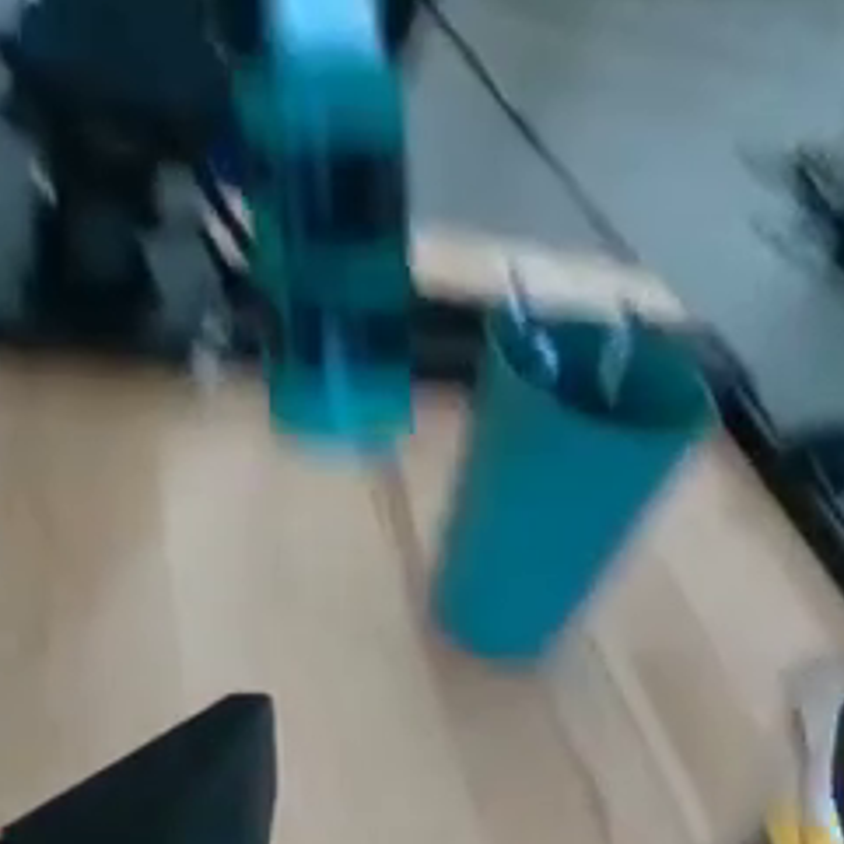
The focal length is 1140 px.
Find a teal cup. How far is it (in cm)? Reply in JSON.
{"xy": [572, 365], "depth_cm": 43.6}
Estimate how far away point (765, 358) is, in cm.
290.2
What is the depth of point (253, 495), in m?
0.483
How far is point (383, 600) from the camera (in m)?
0.459
